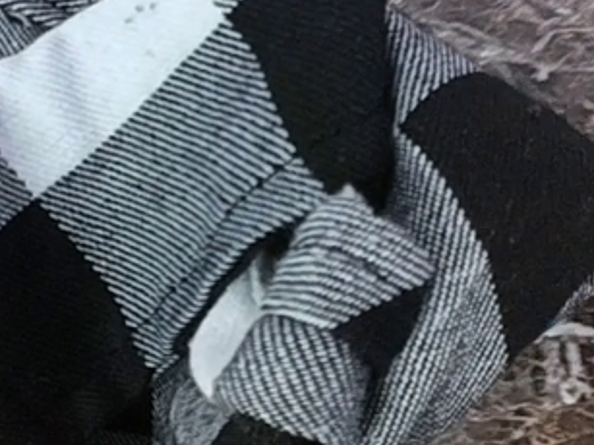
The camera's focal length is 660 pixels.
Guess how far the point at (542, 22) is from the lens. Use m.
0.215 metres
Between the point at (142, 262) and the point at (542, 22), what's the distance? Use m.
0.184 metres
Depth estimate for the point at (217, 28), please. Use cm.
7.9 centimetres
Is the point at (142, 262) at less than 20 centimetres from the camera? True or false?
true
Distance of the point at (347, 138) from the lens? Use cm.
8.4 centimetres
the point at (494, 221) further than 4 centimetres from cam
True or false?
true
